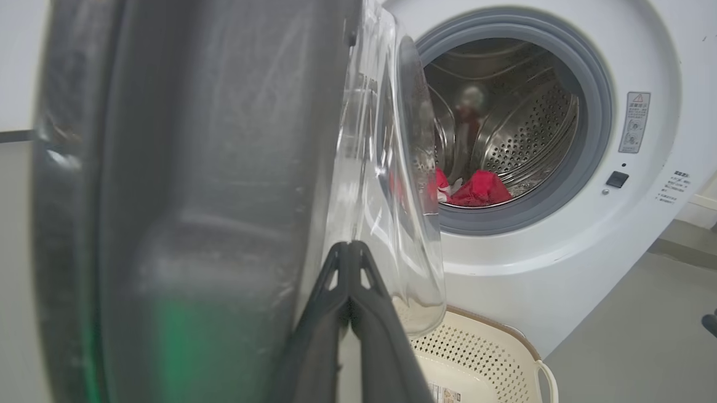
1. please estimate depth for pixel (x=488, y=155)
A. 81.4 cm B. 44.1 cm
A.
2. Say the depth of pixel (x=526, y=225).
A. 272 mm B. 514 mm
B.
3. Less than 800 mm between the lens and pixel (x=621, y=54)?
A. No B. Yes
B.
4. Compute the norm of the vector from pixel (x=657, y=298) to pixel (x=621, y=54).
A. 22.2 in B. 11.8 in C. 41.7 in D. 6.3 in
C.
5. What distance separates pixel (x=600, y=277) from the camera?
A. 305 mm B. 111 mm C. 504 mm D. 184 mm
C.
